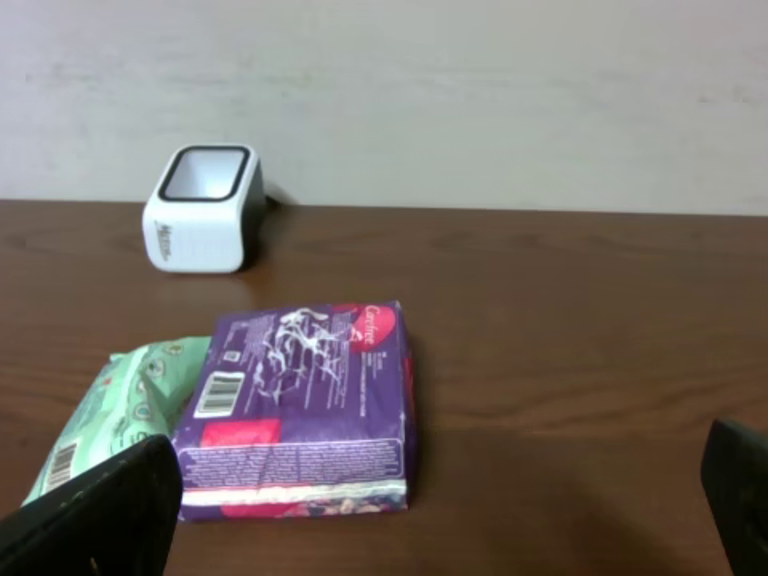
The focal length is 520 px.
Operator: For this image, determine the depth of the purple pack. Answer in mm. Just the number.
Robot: 246
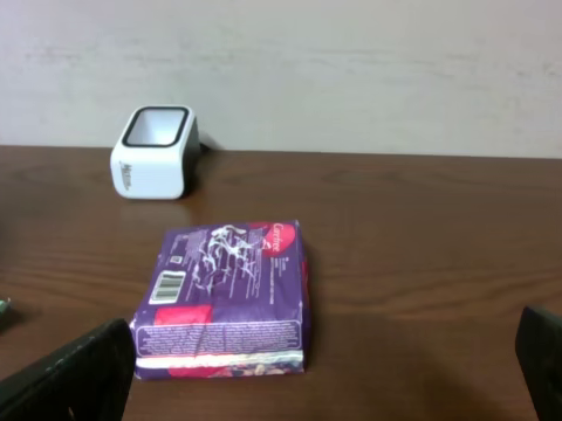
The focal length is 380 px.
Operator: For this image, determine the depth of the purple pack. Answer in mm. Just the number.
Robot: 242
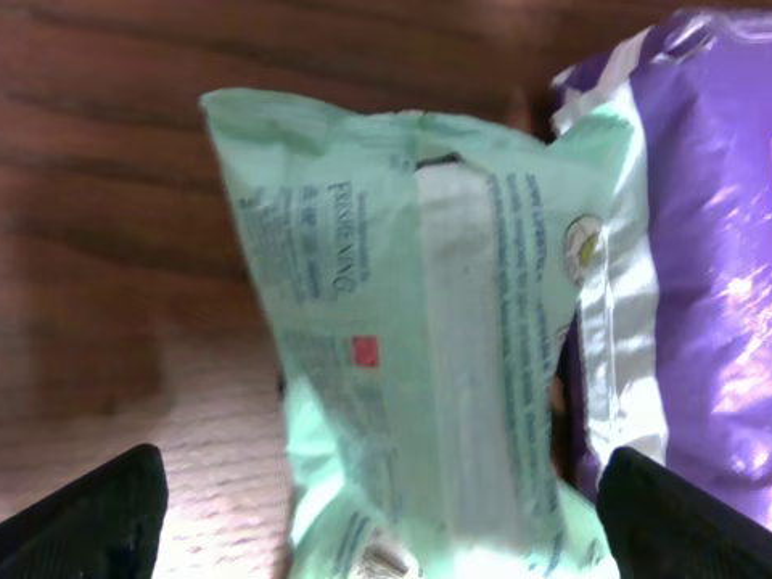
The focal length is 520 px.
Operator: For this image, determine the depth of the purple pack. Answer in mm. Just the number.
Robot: 97
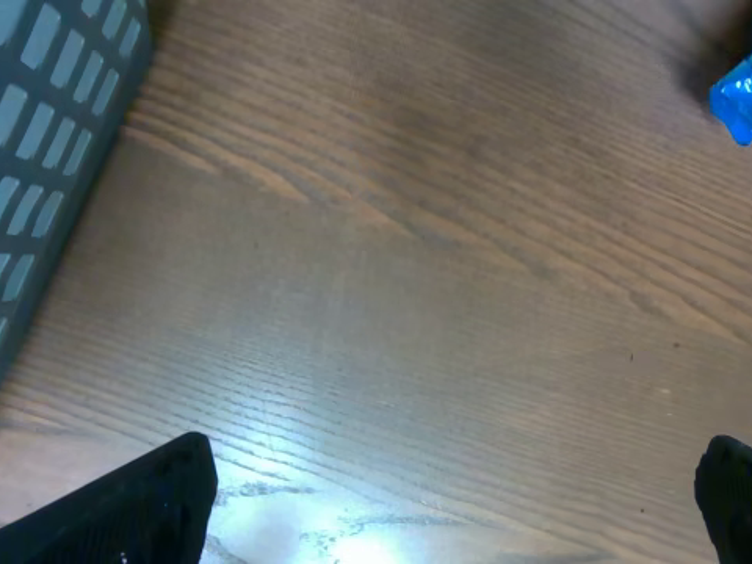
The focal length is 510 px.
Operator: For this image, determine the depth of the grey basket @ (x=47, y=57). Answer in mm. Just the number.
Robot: 217
